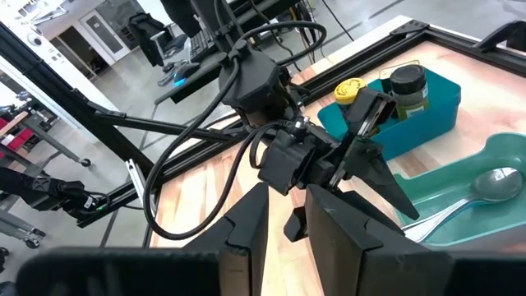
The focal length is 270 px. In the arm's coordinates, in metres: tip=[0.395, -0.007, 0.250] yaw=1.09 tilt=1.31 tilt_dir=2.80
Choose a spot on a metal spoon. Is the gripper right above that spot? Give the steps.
Metal spoon: pixel (485, 187)
Where the gripper would land: below the picture
Offset right in the picture ≈ 0.148 m
Offset up in the picture ≈ 0.134 m
Picture right, in the arm's axes = (cos(yaw), sin(yaw)) = (cos(1.09), sin(1.09)) = (0.462, 0.887)
Picture up, in the arm's axes = (-sin(yaw), cos(yaw)) = (-0.887, 0.462)
Move = offset right * picture right + offset up * picture up = 0.148 * (0.462, 0.887) + 0.134 * (-0.887, 0.462) = (-0.050, 0.193) m
Target = tip + move = (0.395, -0.007) + (-0.050, 0.193) = (0.345, 0.186) m
Length of the move = sqrt((-0.050)^2 + 0.193^2) = 0.199 m
Lined up (within 0.02 m)? 0.199 >= 0.02, so no
